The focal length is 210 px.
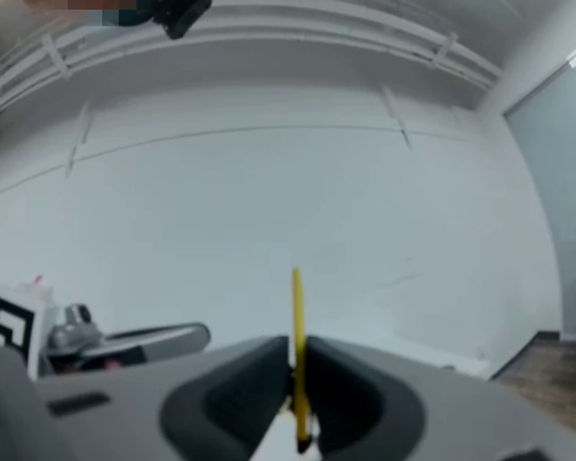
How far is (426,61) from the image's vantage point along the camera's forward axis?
1.309 m

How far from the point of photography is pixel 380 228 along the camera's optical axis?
120.4 cm

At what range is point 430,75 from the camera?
185.0 cm

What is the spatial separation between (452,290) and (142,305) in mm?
1886

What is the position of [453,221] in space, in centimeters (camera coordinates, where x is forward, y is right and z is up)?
(130.3, 123.7, 7.6)

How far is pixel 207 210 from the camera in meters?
1.103

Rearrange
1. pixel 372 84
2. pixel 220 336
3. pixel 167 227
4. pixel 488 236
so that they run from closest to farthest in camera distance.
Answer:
pixel 220 336 → pixel 167 227 → pixel 488 236 → pixel 372 84

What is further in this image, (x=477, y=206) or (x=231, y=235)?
(x=477, y=206)

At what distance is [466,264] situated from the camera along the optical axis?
1.220 metres

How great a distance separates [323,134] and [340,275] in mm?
939

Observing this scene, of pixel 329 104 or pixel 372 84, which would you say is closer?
pixel 329 104

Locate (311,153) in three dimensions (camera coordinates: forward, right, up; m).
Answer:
(1.286, 0.148, 0.492)

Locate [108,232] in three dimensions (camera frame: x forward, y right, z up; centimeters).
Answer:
(99.2, -103.4, -0.4)

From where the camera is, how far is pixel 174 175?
3.716ft

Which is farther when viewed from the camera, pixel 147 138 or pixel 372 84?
pixel 372 84

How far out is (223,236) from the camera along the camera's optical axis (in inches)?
42.33

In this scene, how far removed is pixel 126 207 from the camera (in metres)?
1.045

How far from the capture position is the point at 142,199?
1070 millimetres

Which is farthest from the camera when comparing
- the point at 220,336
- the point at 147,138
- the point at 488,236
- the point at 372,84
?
the point at 372,84

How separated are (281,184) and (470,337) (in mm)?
1691

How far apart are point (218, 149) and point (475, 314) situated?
6.925 feet

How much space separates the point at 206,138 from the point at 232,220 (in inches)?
22.98

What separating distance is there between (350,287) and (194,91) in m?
1.766
